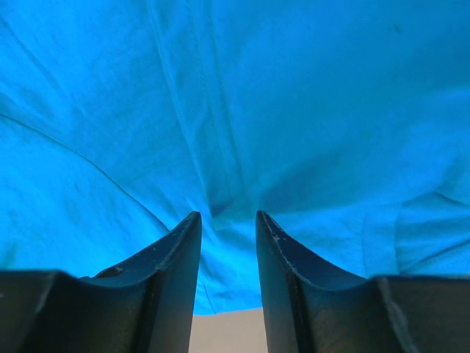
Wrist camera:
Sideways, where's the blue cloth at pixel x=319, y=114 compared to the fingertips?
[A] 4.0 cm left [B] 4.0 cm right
B
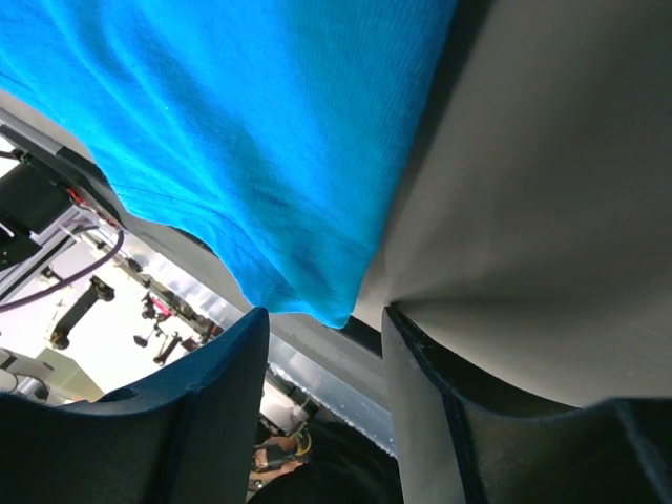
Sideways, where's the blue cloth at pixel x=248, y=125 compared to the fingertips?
1.6 cm left
